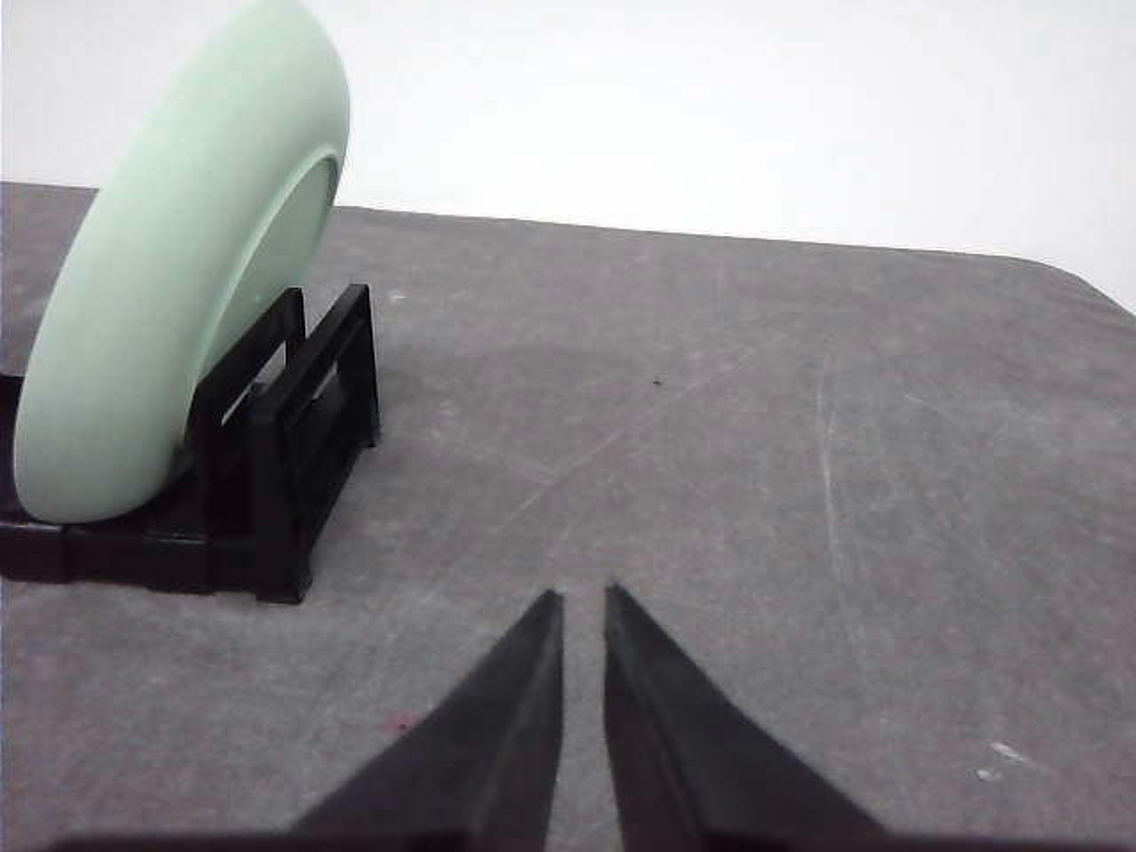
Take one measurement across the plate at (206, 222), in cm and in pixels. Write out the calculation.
Actual size ≈ 17.5 cm
Edge pixels: (21, 503), (330, 43)
Apparent size = √((330 - 21)² + (503 - 43)²) = 554 px
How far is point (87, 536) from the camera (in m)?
0.284
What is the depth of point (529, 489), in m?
0.364
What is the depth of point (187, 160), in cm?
21.1
